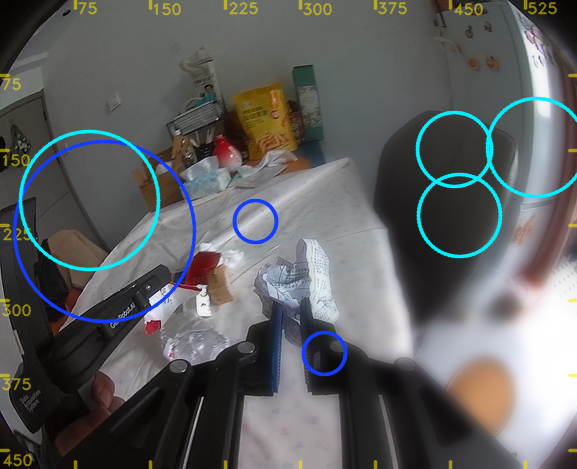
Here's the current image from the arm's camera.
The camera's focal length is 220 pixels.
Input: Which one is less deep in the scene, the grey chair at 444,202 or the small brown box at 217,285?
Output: small brown box
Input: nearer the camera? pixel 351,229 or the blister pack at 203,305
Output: blister pack at 203,305
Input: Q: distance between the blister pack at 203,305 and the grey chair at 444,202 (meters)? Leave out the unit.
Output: 0.595
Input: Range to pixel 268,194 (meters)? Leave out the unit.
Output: 0.468
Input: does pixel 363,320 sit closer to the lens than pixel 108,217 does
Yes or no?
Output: Yes.
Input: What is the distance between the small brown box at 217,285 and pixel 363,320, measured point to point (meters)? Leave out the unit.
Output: 0.181
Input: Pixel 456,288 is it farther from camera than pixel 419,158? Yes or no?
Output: No.
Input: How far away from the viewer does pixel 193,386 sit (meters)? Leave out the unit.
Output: 0.059
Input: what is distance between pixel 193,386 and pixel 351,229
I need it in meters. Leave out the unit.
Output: 0.332
